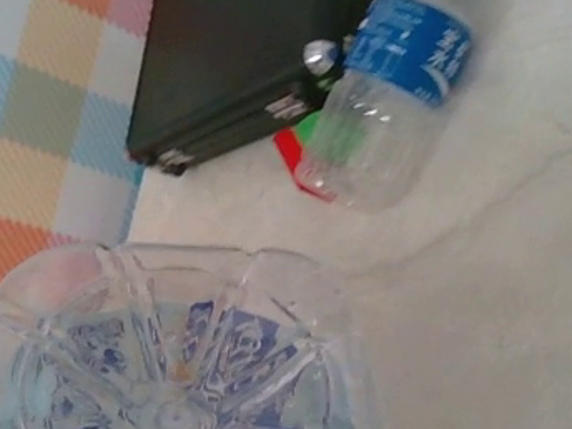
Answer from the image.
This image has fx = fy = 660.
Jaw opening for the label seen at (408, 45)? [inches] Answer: The label seen at (408, 45): about 2.5 inches.
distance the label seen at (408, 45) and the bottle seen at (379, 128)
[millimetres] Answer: The distance is about 48 millimetres.
